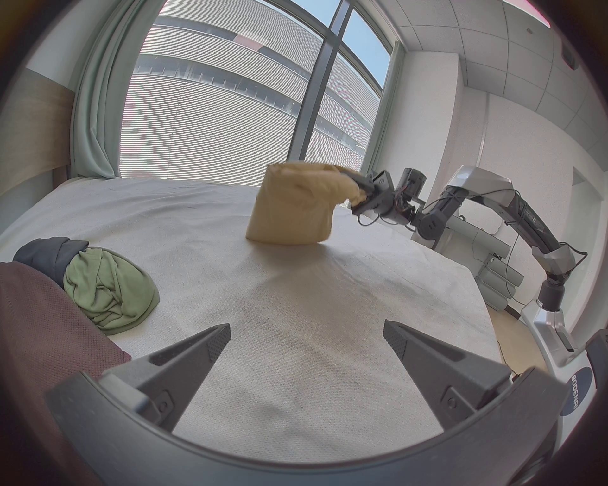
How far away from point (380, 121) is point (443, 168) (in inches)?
38.39

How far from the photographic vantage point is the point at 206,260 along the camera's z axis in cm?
24.9

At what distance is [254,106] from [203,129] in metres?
0.42

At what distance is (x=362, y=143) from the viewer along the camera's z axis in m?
1.70

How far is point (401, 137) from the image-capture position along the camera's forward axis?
62.92 inches

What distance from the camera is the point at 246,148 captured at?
1104 millimetres

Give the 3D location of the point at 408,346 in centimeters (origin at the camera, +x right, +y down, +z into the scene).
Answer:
(5.3, 5.2, 6.6)

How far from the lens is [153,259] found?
0.20 metres

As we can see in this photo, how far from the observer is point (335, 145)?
4.976 ft

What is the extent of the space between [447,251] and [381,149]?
5.683 feet

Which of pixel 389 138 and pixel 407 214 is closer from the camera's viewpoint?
pixel 407 214

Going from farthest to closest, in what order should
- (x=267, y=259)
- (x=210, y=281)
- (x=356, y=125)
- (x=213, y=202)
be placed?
(x=356, y=125)
(x=213, y=202)
(x=267, y=259)
(x=210, y=281)

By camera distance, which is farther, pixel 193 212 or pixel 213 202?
pixel 213 202

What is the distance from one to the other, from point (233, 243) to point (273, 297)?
0.528 feet

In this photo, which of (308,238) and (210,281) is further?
(308,238)

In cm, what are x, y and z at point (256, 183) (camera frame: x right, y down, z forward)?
(-39.9, -50.2, 130.0)

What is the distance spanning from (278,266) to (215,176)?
3.549ft

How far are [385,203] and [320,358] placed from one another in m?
0.32

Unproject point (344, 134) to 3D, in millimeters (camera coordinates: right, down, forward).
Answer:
(428, -1149, 1504)

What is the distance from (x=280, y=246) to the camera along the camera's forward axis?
0.37 metres

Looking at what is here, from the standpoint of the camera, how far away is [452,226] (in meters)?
1.63

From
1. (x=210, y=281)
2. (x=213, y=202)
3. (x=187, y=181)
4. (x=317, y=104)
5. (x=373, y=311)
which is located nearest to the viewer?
(x=210, y=281)

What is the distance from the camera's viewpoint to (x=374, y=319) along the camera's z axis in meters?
0.24
